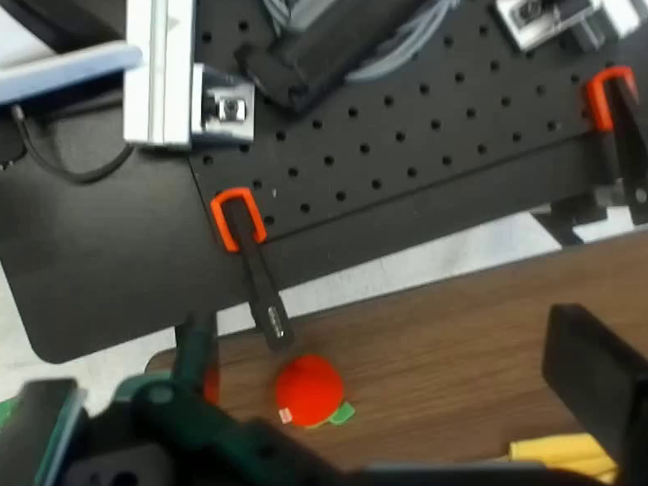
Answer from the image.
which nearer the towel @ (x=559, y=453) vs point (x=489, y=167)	point (x=489, y=167)
